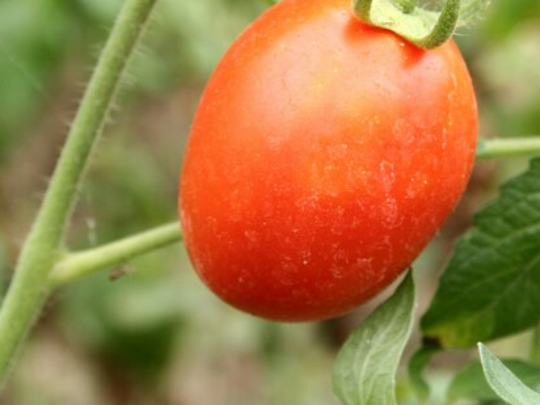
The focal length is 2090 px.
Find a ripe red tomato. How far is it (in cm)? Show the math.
Position in the image: (321, 159)
Edge pixels: (237, 306), (392, 33)
Size in pixels = √((392 − 237)² + (306 − 33)²) = 314 px
True size ≈ 5.8 cm
Depth = focal length × true size / size in pixels = 2090 × 5.8 / 314 = 38.6 cm
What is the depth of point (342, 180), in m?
0.38
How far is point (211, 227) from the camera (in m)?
0.39
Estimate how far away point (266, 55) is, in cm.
39.1
